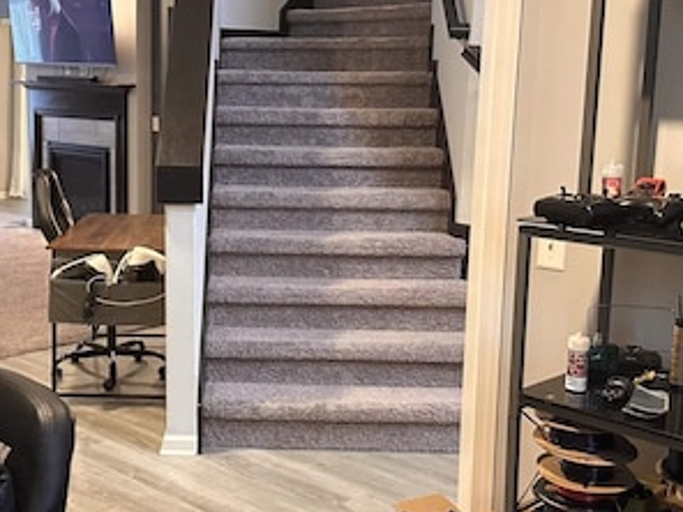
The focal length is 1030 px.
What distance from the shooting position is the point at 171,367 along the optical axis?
146 inches

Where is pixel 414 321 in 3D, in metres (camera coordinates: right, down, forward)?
(0.29, 0.27, 4.21)

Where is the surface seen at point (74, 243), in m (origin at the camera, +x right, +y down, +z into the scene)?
(-1.11, -0.05, 4.20)

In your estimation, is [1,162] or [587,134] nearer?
[587,134]

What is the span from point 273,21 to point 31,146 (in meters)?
3.67

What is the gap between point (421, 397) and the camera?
3.95 metres

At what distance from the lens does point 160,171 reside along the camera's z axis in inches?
141

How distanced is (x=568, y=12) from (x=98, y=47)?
18.6 feet

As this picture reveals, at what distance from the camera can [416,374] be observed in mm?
4053

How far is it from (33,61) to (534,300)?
6454 millimetres

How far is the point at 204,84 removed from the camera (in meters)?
3.88

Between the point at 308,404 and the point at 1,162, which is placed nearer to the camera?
the point at 308,404

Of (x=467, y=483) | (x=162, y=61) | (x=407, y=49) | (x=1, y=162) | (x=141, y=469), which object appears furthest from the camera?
(x=1, y=162)

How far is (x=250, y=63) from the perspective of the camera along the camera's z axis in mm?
5304

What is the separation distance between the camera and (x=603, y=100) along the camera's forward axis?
92.0 inches

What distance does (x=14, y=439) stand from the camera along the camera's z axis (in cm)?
108

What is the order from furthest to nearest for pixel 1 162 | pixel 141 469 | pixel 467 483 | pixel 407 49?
pixel 1 162, pixel 407 49, pixel 141 469, pixel 467 483

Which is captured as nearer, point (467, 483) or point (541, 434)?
point (541, 434)

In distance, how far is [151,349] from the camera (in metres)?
4.98

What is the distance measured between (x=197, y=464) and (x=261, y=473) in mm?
246

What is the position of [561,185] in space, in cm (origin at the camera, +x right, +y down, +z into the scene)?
(50, -16, 242)

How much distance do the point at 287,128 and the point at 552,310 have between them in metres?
2.51

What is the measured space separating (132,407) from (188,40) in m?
1.53
